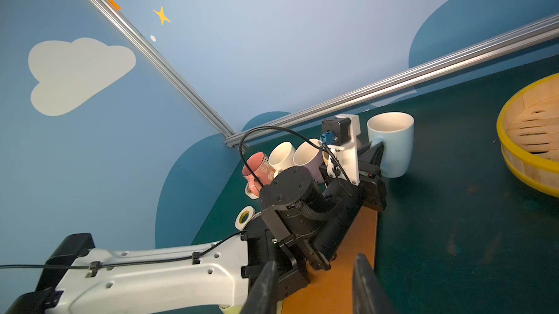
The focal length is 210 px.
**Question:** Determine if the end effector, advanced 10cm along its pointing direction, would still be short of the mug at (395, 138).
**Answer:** yes

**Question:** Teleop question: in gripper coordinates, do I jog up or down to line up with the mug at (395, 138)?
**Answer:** down

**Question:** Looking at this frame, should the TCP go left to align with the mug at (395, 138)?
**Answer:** no

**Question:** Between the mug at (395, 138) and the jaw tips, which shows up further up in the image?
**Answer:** the mug at (395, 138)

